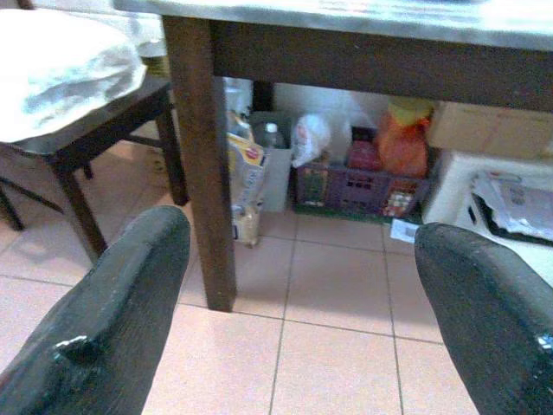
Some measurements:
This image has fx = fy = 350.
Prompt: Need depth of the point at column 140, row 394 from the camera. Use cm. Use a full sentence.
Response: From where the picture was taken, the point at column 140, row 394 is about 7.2 centimeters away.

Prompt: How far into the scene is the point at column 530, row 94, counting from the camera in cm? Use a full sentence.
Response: The point at column 530, row 94 is at a depth of 43.2 centimeters.

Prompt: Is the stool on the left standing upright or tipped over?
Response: The stool is standing upright.

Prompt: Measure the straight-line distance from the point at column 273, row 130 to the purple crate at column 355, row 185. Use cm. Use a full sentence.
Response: The distance from the point at column 273, row 130 to the purple crate at column 355, row 185 is 31.7 centimeters.

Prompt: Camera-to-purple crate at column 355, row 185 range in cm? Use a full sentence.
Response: The camera sees the purple crate at column 355, row 185 at a depth of 112.9 centimeters.

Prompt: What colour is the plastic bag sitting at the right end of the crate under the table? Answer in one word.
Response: Orange

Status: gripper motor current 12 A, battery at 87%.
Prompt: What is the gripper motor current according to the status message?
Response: The gripper motor current is 12 A.

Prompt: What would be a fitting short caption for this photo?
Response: Items stored under a table

